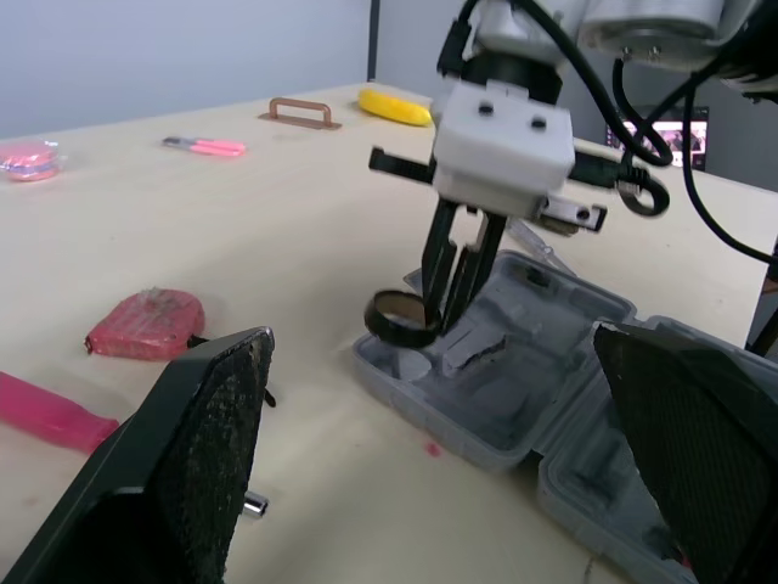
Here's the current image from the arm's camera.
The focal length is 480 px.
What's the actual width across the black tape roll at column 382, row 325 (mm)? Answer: Somewhere near 29 millimetres.
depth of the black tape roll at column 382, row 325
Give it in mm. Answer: 255 millimetres.
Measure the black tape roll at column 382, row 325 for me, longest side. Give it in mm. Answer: It's 42 millimetres long.
